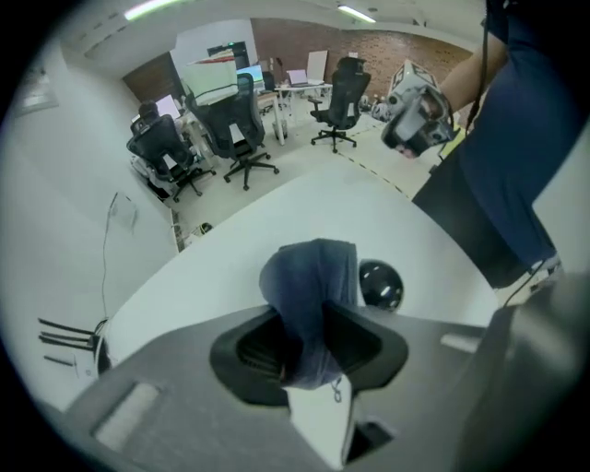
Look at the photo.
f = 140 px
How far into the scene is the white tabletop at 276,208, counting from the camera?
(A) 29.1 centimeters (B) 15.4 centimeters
(A) 29.1 centimeters
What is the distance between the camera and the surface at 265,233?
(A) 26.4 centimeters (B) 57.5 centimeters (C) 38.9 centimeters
(A) 26.4 centimeters
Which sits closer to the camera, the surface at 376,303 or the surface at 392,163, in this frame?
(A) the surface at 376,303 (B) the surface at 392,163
(A) the surface at 376,303
